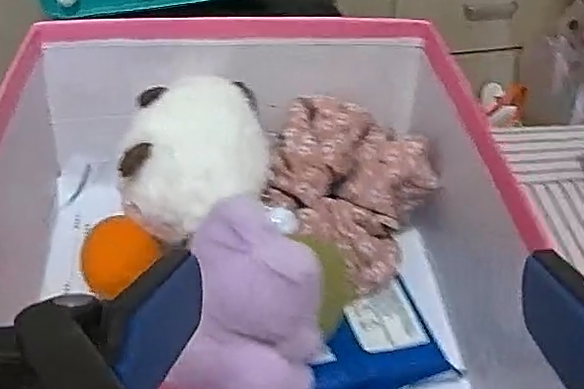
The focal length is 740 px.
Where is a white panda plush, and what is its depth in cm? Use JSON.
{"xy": [199, 154], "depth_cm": 32.1}
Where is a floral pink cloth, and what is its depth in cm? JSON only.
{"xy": [357, 174], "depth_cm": 35.7}
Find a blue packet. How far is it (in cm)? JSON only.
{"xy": [396, 351], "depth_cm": 30.9}
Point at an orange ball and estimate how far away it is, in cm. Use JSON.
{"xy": [117, 258], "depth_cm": 31.4}
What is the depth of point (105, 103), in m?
0.37
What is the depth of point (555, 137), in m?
0.49
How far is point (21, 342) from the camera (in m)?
0.09
